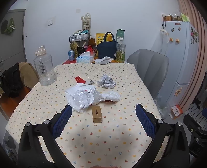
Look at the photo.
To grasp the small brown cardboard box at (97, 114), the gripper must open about 1 in.
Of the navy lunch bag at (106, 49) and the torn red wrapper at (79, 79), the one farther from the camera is the navy lunch bag.
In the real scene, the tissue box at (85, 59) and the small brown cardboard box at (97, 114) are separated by 21 in, point to point.
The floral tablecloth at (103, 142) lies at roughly 7 in from the camera.
